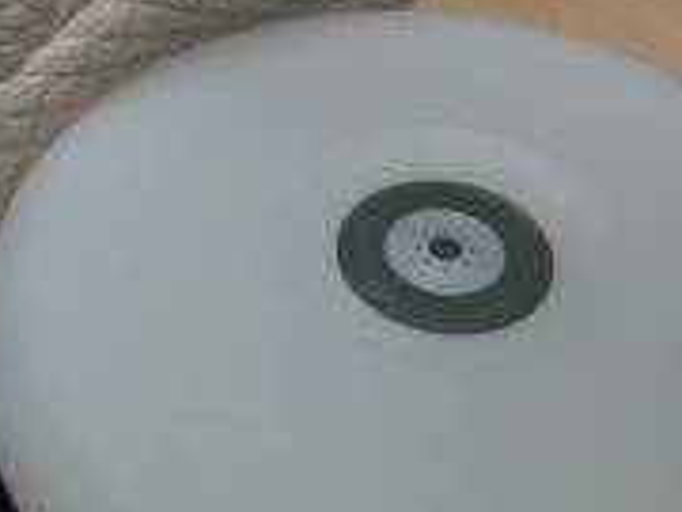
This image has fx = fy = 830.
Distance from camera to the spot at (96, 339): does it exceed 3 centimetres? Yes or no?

Yes

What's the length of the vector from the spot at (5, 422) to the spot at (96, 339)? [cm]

0.9 centimetres

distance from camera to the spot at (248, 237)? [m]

0.069 metres

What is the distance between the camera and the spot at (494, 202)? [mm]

74 millimetres

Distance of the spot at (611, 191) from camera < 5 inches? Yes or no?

Yes

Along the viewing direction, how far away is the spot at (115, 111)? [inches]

3.0 inches

